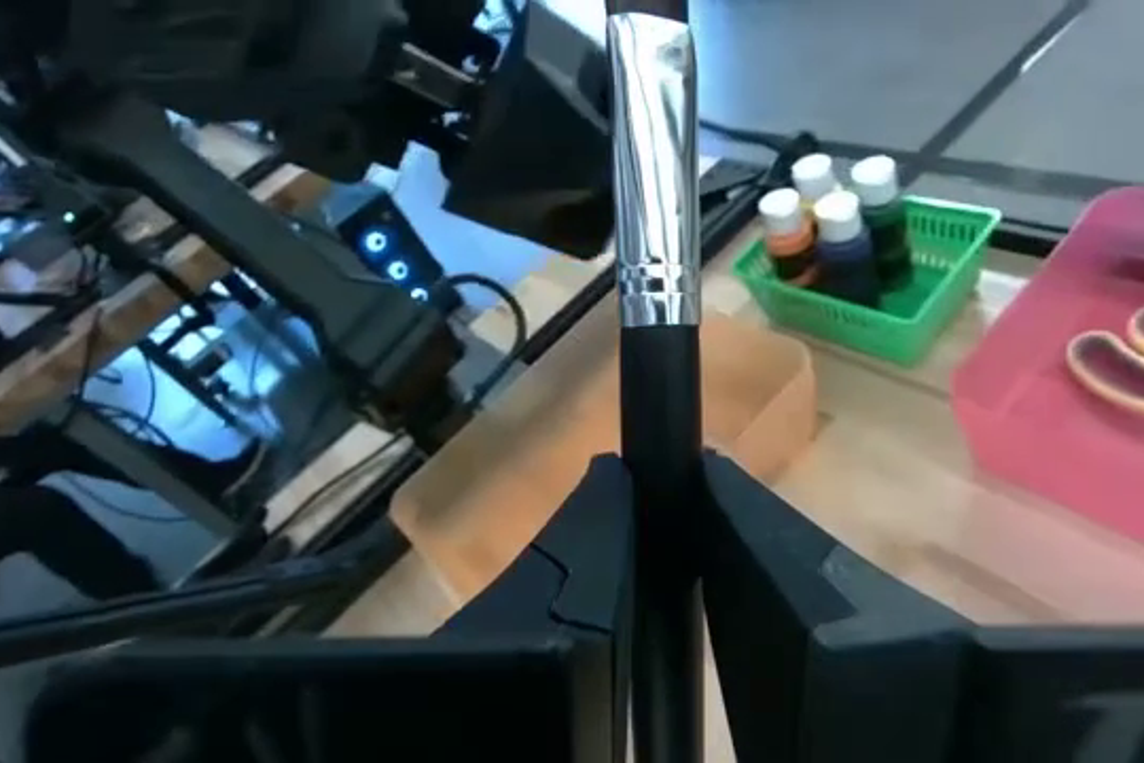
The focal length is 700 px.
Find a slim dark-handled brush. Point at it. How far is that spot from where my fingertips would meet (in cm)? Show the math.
Where the fingertips would meet: pixel (678, 494), depth ≈ 10.9 cm
Slim dark-handled brush: pixel (653, 115), depth ≈ 9.9 cm
Forward = object depth − fingertip depth = 9.9 − 10.9 = -1.0 cm
Right of the fingertips ≈ -0.4 cm
Down from the fingertips ≈ -5.6 cm
Straight-line distance = √(forward² + right² + down²) = √((-1.0)² + (-0.4)² + (-5.6)²) = 5.7 cm
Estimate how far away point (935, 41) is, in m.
2.406
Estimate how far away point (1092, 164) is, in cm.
169.9
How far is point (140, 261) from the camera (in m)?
1.279
